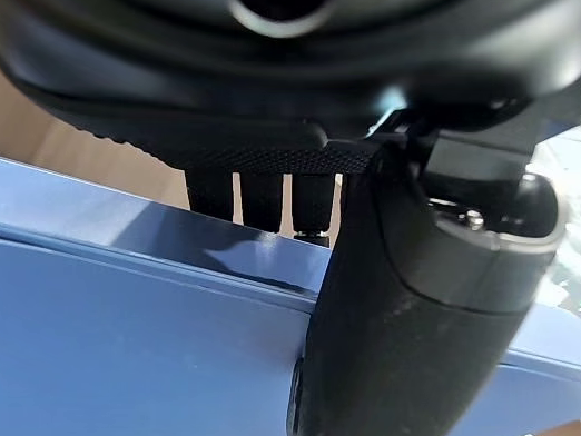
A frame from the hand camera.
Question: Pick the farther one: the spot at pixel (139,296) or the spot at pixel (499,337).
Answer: the spot at pixel (139,296)

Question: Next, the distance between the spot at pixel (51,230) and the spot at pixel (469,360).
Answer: 9.7 centimetres

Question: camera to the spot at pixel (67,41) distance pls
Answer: 4.9 centimetres

